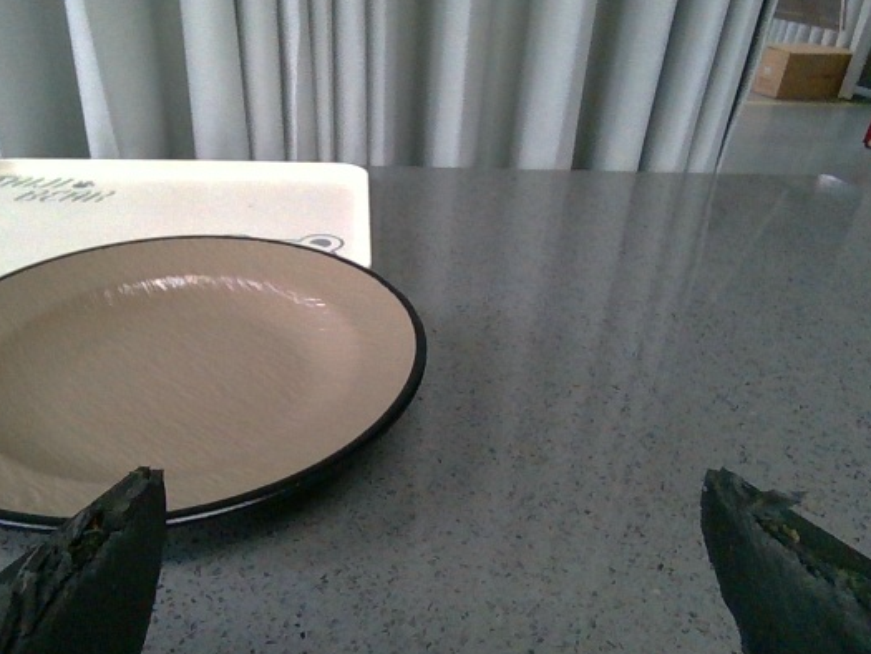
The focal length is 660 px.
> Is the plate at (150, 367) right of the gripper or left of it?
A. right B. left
B. left
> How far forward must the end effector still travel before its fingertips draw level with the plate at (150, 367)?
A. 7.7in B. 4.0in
A. 7.7in
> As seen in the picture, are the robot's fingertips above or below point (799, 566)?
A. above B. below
A. above
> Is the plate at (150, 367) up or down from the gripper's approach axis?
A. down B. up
A. down
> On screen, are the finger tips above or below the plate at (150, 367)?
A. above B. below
B. below
